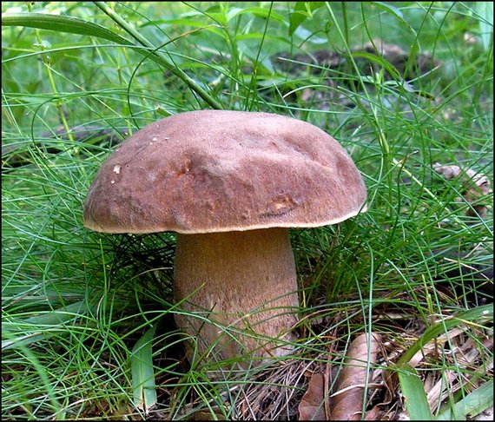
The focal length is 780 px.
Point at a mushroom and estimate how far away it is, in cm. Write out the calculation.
Pixel: (227, 214)
Edges: (165, 118), (293, 339)
Span in pixels = sqrt((293 - 165)^2 + (339 - 118)^2) = 255 px
Actual span ≈ 10.4 cm
Depth = focal length * actual span / span in pixels = 780 * 10.4 / 255 = 31.8 cm
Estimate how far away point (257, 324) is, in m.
0.34
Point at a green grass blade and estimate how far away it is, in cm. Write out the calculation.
Pixel: (445, 326)
Edges: (397, 362), (491, 305)
Span in pixels = sqrt((491 - 397)^2 + (362 - 305)^2) = 110 px
Actual span ≈ 4.4 cm
Depth = focal length * actual span / span in pixels = 780 * 4.4 / 110 = 31.2 cm
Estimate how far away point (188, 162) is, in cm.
31.1
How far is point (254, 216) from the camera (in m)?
0.30
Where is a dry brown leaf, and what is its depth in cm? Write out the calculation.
Pixel: (470, 185)
Edges: (438, 162), (486, 210)
Span in pixels = sqrt((486 - 438)^2 + (210 - 162)^2) = 68 px
Actual span ≈ 3.8 cm
Depth = focal length * actual span / span in pixels = 780 * 3.8 / 68 = 43.6 cm
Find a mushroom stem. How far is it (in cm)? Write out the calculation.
Pixel: (238, 292)
Edges: (208, 234), (269, 354)
Span in pixels = sqrt((269 - 208)^2 + (354 - 234)^2) = 135 px
Actual span ≈ 5.9 cm
Depth = focal length * actual span / span in pixels = 780 * 5.9 / 135 = 34.1 cm
